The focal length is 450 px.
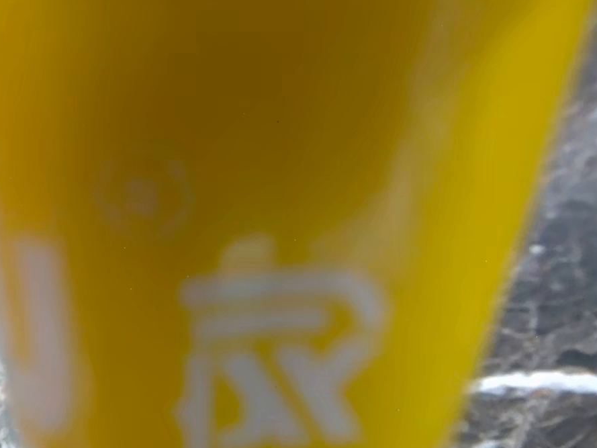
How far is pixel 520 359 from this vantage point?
103 millimetres

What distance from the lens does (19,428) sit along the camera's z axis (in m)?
0.100

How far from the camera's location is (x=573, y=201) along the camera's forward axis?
0.288ft

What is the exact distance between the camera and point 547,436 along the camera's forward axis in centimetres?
11.4

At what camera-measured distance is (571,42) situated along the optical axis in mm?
77

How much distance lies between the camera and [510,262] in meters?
0.093

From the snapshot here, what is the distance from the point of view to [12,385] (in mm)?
93

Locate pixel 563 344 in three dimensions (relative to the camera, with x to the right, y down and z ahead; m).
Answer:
(0.051, 0.022, 0.102)

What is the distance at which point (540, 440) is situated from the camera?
11.5cm

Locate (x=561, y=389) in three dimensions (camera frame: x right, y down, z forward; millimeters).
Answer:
(53, 32, 108)

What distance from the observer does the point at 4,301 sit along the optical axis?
0.083 meters
